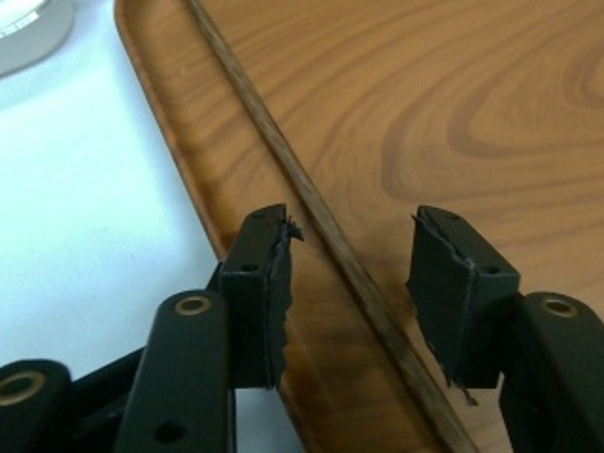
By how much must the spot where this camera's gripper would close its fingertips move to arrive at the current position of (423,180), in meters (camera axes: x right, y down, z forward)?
(0.024, -0.022, 0.011)

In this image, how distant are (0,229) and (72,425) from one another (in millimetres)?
96

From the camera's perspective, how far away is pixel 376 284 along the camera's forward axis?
0.366 ft

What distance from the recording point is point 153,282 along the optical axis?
0.120 metres

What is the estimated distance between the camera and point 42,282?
0.396 feet

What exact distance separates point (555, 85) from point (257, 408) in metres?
0.139

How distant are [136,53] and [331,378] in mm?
117

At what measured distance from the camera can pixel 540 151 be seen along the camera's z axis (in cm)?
12.6

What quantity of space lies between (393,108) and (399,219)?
4.0 centimetres

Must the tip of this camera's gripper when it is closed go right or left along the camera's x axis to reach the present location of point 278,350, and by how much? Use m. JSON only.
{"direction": "left", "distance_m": 0.017}

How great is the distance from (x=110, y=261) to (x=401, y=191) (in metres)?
0.089

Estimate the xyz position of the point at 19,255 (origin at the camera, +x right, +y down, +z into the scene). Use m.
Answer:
(-0.084, 0.009, 0.124)

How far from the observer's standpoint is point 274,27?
0.493ft

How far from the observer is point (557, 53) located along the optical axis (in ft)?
0.463

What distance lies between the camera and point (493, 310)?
0.072 meters

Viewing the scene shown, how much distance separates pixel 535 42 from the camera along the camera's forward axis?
0.471 feet

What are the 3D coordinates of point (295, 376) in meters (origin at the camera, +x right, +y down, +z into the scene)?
(-0.002, 0.038, 0.104)

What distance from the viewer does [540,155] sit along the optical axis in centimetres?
12.6

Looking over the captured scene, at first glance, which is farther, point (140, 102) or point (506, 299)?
point (140, 102)

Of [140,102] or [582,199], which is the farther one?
[140,102]

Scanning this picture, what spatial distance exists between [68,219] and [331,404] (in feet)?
0.314

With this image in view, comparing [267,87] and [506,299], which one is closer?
[506,299]

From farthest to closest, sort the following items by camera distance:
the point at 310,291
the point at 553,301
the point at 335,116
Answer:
the point at 335,116 > the point at 310,291 > the point at 553,301

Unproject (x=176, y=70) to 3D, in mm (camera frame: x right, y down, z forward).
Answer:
(-44, -54, 144)

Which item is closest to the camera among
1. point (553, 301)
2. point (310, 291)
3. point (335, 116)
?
point (553, 301)

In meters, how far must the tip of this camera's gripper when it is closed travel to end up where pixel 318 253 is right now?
0.009

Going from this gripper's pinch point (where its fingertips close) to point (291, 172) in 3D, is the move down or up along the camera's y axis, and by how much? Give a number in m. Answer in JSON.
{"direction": "up", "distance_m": 0.024}
